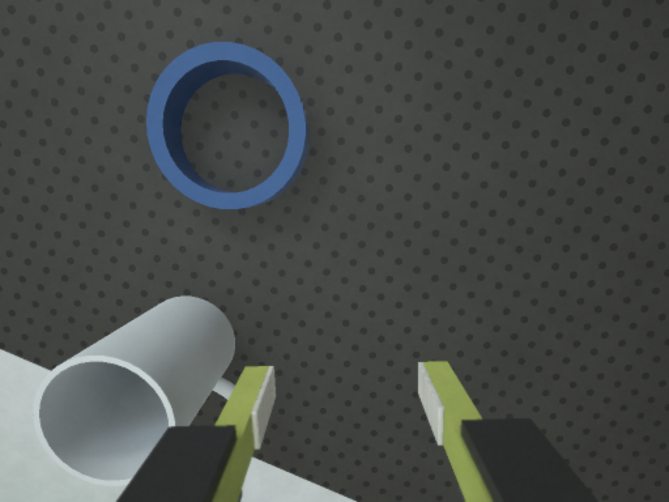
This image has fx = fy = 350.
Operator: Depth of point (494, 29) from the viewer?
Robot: 21.9 centimeters
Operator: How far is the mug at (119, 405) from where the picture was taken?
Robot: 21.6 centimeters
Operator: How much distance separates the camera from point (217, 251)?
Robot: 24.8 centimeters
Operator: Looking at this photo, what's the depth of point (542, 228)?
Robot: 23.9 centimeters
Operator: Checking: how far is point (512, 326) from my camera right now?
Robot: 25.1 centimeters
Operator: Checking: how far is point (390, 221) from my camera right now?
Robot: 24.1 centimeters
